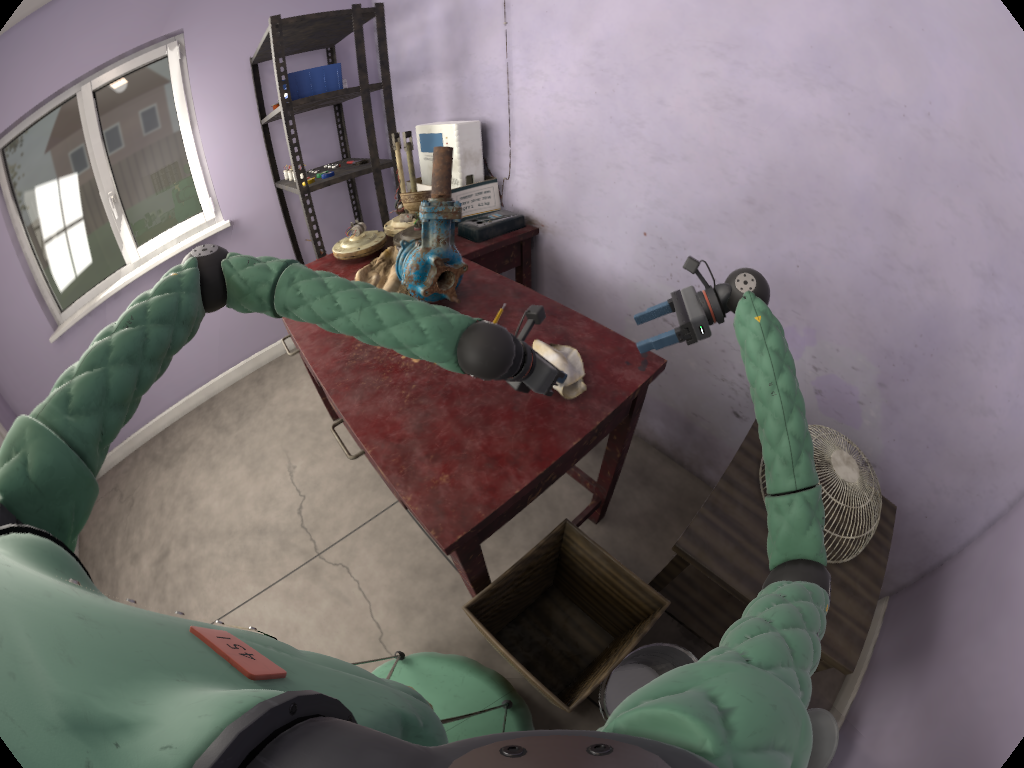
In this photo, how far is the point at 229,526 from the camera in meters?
1.250

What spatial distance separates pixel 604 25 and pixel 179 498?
8.650ft

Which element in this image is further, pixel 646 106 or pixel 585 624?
pixel 585 624

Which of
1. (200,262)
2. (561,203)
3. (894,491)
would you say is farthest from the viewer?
(561,203)

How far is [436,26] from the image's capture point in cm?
110.7

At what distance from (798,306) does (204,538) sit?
93.72 inches

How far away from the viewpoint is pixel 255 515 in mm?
1304

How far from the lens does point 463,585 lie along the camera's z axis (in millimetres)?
1143

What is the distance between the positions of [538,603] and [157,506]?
196.4cm

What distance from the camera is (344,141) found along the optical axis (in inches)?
66.46

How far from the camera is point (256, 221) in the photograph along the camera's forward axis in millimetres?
1612

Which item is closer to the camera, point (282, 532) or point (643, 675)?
point (643, 675)

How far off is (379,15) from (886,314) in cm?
197.8

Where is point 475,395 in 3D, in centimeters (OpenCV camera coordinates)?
(-7.2, 2.3, 73.3)

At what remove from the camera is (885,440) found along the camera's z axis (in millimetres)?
694

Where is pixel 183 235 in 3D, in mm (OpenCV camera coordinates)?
(-1802, -815, 1379)

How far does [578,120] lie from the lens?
1000mm

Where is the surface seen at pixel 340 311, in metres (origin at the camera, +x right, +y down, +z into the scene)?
(-0.245, -0.104, 0.491)

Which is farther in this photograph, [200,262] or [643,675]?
[643,675]

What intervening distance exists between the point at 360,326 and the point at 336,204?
1922mm

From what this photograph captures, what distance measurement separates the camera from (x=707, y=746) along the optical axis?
8.7 cm

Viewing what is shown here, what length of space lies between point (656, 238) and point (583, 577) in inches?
39.81

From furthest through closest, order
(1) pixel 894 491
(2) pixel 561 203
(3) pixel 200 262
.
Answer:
(2) pixel 561 203, (1) pixel 894 491, (3) pixel 200 262
